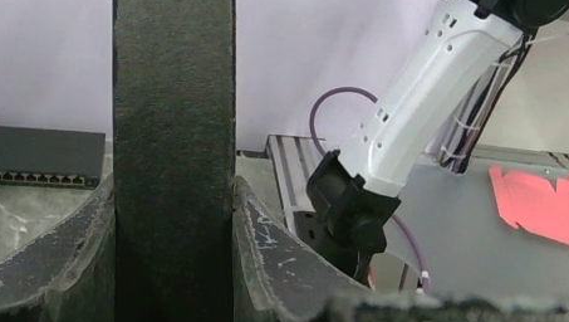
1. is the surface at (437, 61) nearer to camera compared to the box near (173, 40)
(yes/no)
no
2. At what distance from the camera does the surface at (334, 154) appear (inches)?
around 22.9 in
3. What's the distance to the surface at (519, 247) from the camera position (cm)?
around 78.6 cm
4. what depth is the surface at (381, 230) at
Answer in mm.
around 570 mm
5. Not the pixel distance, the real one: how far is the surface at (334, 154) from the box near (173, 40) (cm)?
around 48.0 cm
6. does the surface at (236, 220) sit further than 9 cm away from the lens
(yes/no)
yes
